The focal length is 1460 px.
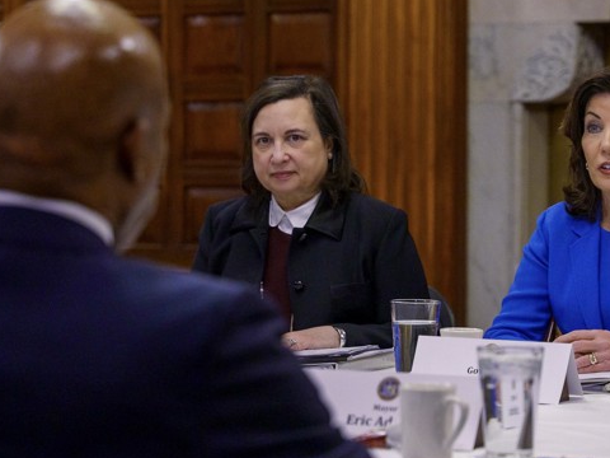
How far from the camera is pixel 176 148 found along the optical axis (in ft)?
22.0

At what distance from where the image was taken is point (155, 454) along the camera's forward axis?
119 centimetres

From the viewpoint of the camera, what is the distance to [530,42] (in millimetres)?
6216

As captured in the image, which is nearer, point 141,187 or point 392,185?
point 141,187

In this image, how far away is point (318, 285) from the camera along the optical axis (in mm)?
3697

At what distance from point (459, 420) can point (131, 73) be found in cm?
81

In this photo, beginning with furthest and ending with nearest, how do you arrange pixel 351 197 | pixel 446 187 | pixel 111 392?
1. pixel 446 187
2. pixel 351 197
3. pixel 111 392

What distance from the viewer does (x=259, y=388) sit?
1221 mm

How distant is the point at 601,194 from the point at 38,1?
2.44 m

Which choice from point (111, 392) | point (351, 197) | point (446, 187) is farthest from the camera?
point (446, 187)

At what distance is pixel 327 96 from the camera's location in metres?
3.91

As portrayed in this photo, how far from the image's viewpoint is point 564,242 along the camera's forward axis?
3497 mm

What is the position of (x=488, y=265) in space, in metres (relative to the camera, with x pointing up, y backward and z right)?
(-0.16, -6.35, 0.80)

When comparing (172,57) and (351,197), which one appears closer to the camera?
(351,197)

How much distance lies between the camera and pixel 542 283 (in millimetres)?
3523

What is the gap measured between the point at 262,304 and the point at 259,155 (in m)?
2.56

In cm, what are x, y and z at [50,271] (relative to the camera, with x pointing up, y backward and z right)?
(-4, -125, -22)

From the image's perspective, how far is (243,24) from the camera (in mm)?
6616

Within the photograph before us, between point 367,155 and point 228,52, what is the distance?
2.80 ft

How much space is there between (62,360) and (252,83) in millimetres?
5461

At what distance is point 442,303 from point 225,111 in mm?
3032

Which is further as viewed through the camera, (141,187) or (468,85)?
(468,85)

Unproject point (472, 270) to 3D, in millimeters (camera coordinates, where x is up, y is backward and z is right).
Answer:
(-181, -6382, 733)
